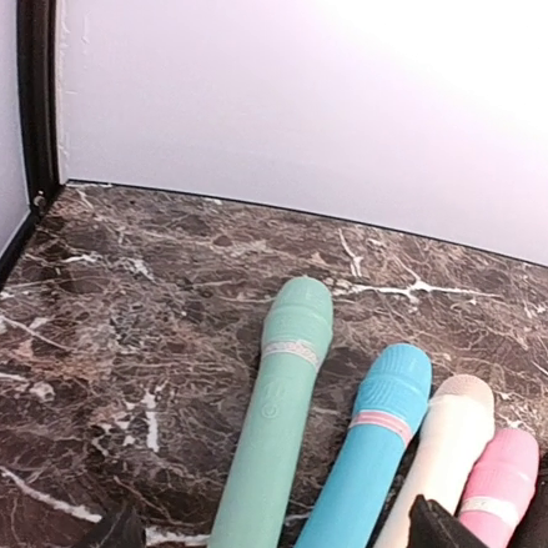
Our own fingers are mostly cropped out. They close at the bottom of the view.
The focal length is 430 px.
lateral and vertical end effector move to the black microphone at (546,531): right: 16 centimeters and down: 11 centimeters
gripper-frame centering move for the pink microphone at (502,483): right: 13 centimeters and down: 9 centimeters
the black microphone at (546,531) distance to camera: 19 centimeters
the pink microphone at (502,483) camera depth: 21 centimeters
